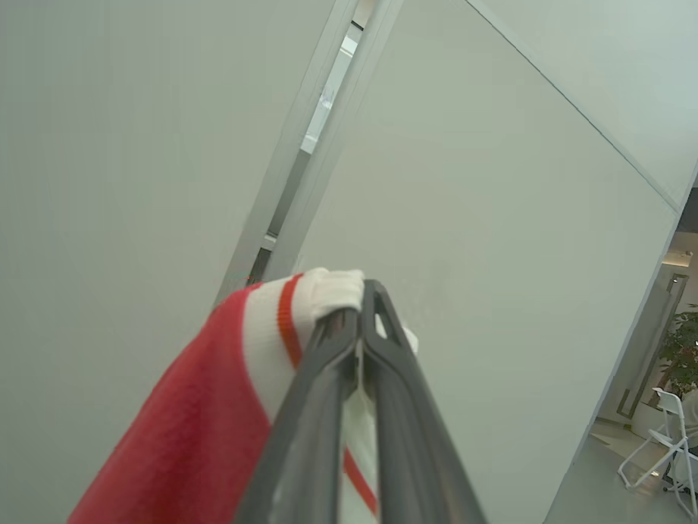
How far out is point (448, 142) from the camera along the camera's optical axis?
654 mm

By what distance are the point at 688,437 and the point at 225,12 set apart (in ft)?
10.335

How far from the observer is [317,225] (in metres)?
0.581

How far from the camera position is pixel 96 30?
40.9 cm

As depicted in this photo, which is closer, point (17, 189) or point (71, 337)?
point (17, 189)

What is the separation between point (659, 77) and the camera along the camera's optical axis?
0.886 meters

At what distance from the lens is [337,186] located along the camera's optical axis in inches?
22.92

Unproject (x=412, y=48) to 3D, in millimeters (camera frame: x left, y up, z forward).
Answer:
(-103, 343, 592)

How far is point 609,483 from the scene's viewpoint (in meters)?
2.335

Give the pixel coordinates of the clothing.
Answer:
(202, 427)

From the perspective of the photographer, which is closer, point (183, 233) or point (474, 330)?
point (183, 233)

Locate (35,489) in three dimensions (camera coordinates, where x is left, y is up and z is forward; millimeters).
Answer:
(423, -307, 477)

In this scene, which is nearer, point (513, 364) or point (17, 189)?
point (17, 189)

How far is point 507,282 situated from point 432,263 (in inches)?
8.06

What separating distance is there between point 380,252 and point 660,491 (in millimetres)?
3169

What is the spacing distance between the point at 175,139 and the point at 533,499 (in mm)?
1186

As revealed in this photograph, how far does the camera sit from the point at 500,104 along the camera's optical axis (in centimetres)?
68.8

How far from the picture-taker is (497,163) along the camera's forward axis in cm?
71.1
